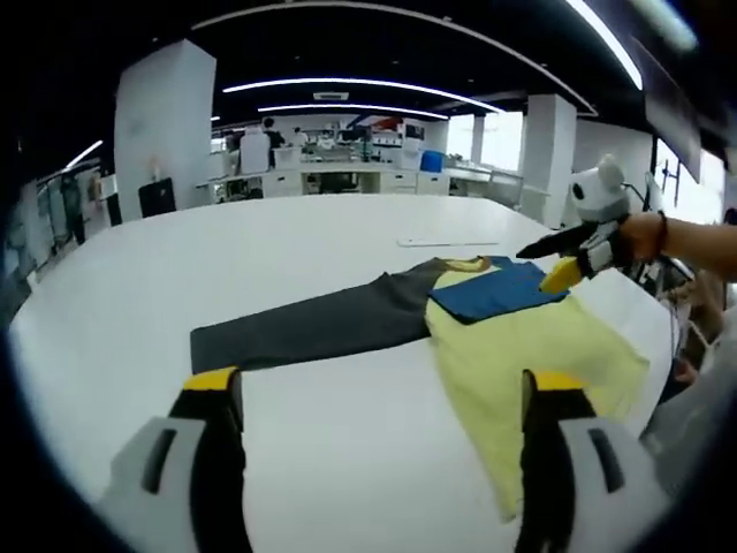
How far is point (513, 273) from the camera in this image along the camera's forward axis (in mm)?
451

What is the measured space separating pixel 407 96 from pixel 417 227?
677.8cm

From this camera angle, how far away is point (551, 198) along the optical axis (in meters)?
3.502

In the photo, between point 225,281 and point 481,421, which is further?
point 225,281

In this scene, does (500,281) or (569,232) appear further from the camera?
(500,281)

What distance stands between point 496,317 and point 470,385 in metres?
0.141

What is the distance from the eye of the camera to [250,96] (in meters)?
4.214

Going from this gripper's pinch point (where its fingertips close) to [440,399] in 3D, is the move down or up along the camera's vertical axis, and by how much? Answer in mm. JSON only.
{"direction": "down", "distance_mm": 79}

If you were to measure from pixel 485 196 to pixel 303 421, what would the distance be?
121.57 inches

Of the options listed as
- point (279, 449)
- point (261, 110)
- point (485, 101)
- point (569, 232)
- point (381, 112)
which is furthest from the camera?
point (381, 112)

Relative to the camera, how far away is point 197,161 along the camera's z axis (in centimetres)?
202.6

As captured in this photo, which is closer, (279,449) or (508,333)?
(279,449)

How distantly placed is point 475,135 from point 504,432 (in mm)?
7152

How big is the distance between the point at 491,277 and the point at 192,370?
0.503m

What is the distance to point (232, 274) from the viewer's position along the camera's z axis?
1.313 feet

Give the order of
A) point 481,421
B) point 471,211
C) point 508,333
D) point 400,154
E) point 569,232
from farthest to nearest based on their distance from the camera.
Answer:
point 400,154 → point 471,211 → point 508,333 → point 569,232 → point 481,421

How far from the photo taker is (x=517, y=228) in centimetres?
78.8

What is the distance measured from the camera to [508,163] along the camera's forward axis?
4.820 m

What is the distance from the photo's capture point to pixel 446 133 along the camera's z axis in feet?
21.299

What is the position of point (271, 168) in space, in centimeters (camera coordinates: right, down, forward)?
(-111.2, -105.2, 217.7)

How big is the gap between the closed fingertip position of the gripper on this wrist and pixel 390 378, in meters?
0.132

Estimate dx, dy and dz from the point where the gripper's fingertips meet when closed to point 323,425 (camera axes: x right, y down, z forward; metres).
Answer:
(-0.048, 0.090, 0.059)

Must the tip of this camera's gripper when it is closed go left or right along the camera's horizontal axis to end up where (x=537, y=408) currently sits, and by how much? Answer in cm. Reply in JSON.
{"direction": "right", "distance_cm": 6.2}

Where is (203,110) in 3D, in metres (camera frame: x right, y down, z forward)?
(-2.191, -2.003, 1.912)

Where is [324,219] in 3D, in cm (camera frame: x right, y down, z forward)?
(-16.6, -15.6, 71.6)

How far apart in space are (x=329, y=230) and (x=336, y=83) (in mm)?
5951

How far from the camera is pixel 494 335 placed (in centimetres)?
29.4
